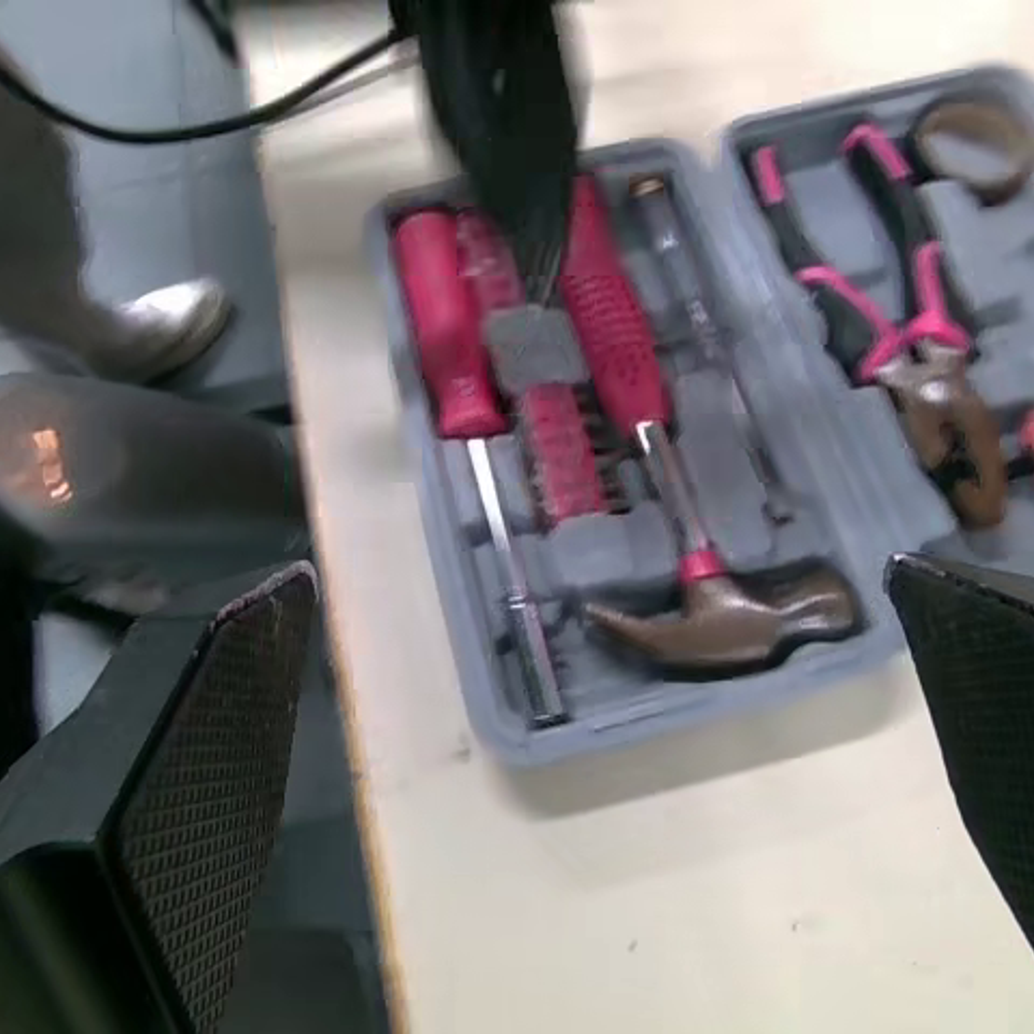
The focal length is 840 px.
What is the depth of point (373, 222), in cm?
29.5
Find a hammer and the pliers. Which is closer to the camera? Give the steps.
Hammer: pixel (729, 630), depth: about 23.1 cm
Pliers: pixel (916, 356), depth: about 26.4 cm
Compare the depths: 23.1 < 26.4
Closer to the camera: hammer
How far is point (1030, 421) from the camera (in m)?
0.254
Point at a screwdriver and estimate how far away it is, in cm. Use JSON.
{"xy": [442, 302], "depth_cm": 27.7}
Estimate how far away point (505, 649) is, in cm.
24.4
